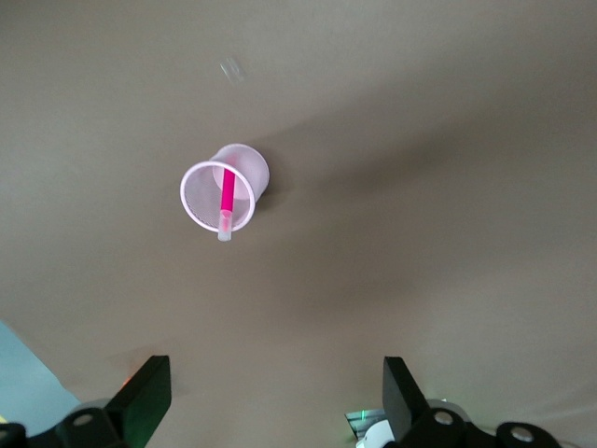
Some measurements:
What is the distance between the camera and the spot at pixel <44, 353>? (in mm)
About 757 millimeters from the camera.
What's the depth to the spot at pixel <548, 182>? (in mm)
It's 451 millimeters away.
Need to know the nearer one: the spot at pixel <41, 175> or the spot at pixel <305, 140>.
It's the spot at pixel <305, 140>.
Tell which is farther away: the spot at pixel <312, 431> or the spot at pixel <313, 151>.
The farther one is the spot at pixel <312, 431>.
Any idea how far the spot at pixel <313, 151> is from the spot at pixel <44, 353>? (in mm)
They're about 725 millimeters apart.
